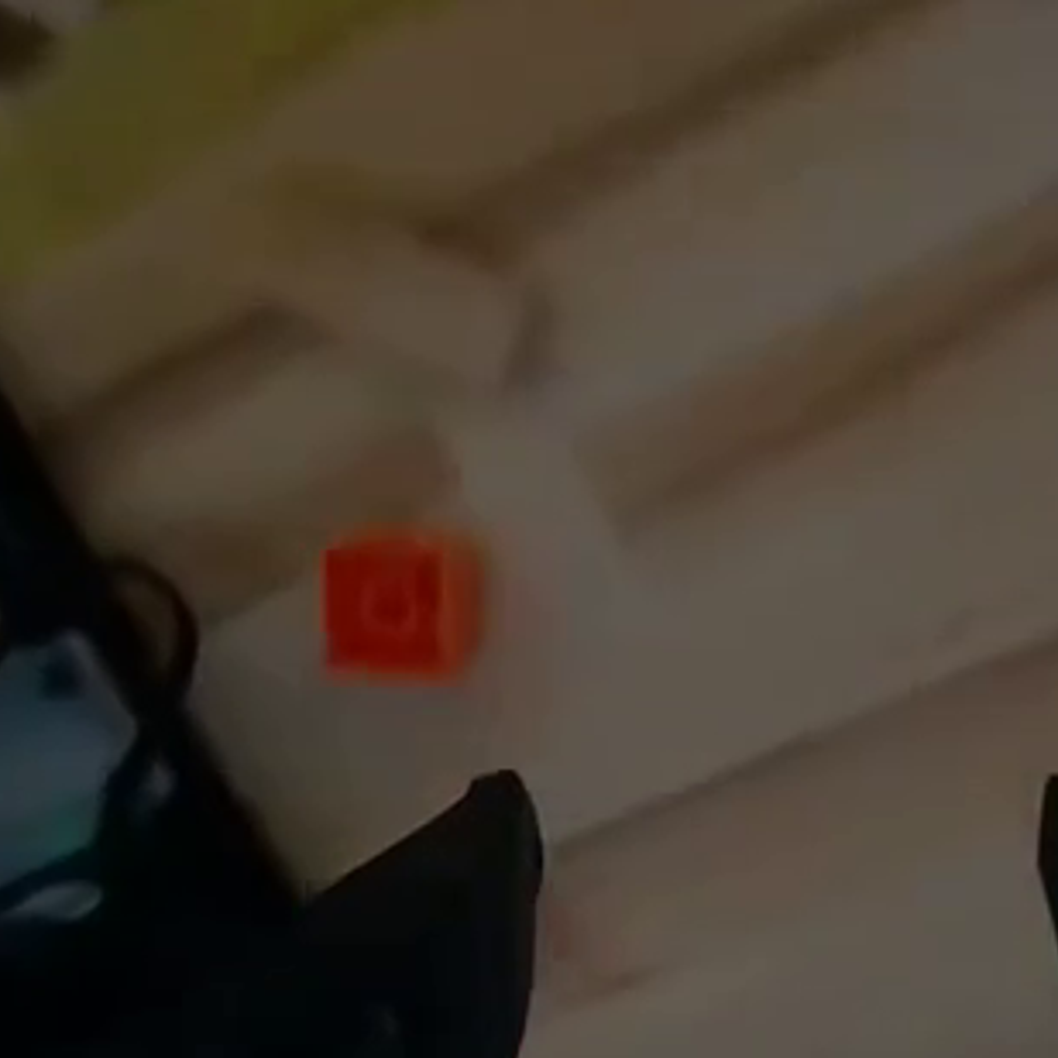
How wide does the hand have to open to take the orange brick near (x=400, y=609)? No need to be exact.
My estimate is 4 cm.

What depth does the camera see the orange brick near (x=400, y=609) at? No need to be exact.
Around 27 cm.

